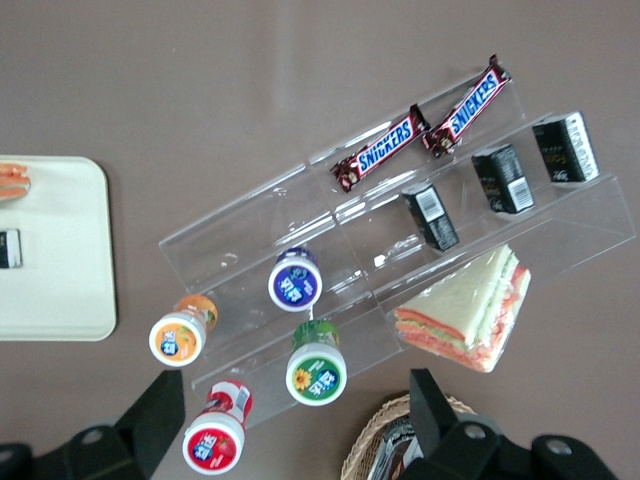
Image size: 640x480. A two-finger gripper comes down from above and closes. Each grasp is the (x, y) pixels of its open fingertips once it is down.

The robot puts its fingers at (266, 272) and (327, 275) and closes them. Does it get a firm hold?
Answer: Yes

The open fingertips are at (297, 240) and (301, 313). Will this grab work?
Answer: No

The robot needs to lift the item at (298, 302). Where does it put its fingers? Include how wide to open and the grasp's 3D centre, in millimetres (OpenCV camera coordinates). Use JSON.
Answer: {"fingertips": [[262, 271], [330, 284]], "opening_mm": 75, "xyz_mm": [-31, 41, 426]}

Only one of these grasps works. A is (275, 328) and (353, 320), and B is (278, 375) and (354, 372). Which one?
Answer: B

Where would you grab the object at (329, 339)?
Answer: [[277, 362], [354, 361]]

